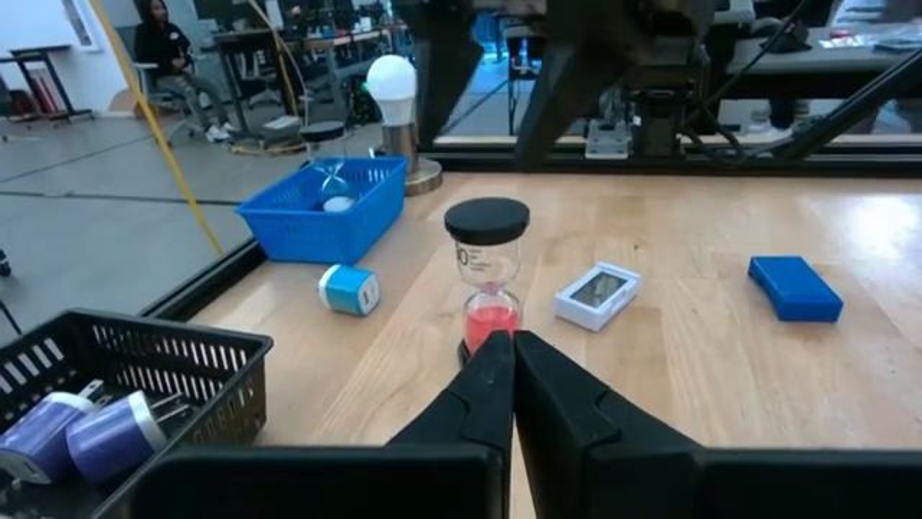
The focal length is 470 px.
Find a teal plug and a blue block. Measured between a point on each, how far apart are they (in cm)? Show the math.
Teal plug: at (349, 290), depth ≈ 33.3 cm
Blue block: at (795, 286), depth ≈ 30.5 cm
Gap in the image plane ≈ 30.1 cm
Depth gap = 33.3 − 30.5 = 2.8 cm
Distance = √(gap in the image plane² + depth gap²) = √(30.1² + 2.8²) = 30.2 cm
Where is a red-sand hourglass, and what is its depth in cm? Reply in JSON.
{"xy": [490, 281], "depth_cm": 25.6}
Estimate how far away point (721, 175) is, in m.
0.526
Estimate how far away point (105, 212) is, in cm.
284.4
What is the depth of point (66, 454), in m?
0.231
